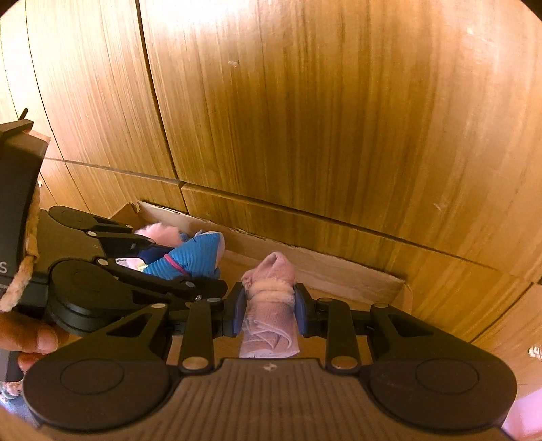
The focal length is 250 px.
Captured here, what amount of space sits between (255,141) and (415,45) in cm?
11.0

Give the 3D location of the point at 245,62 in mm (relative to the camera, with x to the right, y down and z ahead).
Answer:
(-12, -92, 116)

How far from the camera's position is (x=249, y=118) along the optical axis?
14.2cm

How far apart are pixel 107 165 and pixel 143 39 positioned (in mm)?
178

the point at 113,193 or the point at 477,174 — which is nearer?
the point at 477,174

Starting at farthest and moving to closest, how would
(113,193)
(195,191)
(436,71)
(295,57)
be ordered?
(113,193) > (195,191) > (295,57) > (436,71)

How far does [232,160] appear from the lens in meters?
0.17

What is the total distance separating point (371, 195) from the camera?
0.470 ft

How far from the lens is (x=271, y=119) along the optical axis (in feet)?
0.45

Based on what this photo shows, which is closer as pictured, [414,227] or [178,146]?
[414,227]

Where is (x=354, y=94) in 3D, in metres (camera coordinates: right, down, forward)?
(0.044, -0.067, 0.107)

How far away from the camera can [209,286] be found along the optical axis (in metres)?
0.18

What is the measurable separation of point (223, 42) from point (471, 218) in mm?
175

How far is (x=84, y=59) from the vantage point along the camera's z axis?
15.2 centimetres

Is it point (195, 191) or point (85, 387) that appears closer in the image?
point (85, 387)

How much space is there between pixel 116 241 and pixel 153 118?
98 mm

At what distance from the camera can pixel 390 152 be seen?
0.12 m

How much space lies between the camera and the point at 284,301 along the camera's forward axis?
0.12 metres

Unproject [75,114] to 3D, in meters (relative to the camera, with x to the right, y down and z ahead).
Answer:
(-0.235, -0.143, 0.220)

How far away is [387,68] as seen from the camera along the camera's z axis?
3.54 inches

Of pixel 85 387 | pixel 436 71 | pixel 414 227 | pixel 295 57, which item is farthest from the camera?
pixel 414 227

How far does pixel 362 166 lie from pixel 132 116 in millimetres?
184

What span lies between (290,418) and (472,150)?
0.14 meters
